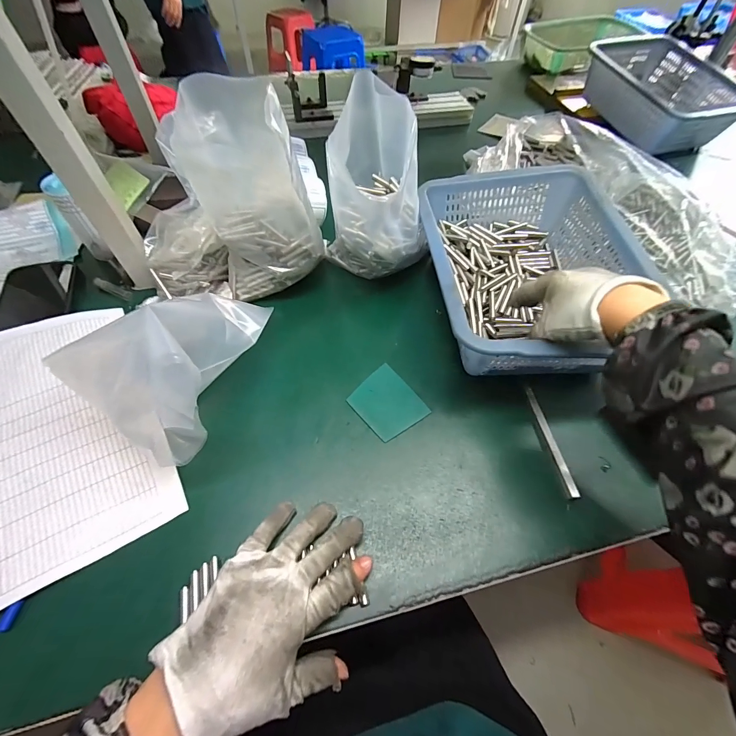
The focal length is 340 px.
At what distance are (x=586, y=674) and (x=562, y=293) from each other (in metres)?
1.054

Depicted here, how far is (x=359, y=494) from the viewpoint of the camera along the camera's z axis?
0.326m

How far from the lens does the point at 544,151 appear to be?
2.424ft

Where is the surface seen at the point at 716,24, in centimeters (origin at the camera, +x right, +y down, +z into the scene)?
(83.0, -81.9, 81.5)

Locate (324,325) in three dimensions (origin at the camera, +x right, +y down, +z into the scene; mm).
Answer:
(-69, -66, 536)

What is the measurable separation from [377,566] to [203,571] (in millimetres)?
144

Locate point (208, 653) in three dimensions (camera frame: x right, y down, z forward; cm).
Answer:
(-10.4, 18.7, 22.4)

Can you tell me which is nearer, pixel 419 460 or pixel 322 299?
pixel 419 460

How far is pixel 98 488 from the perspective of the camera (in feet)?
1.054

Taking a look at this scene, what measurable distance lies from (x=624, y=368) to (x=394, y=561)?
9.09 inches

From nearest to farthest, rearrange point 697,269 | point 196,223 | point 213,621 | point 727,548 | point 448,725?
point 727,548 < point 213,621 < point 448,725 < point 196,223 < point 697,269

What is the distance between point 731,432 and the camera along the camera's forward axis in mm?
189

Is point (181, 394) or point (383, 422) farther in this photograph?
point (383, 422)

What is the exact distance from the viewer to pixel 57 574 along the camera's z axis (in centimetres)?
28.4

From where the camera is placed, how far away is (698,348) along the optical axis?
21.1 centimetres

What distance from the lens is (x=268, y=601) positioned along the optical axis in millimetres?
246

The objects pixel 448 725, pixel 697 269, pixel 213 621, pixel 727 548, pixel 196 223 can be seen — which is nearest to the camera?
pixel 727 548

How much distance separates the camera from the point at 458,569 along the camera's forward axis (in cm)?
28.9

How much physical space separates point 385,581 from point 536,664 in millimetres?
891

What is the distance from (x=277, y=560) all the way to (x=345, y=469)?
0.099m

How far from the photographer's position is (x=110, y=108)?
25.02 inches

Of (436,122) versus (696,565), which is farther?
(436,122)

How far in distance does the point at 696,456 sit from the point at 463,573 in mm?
186
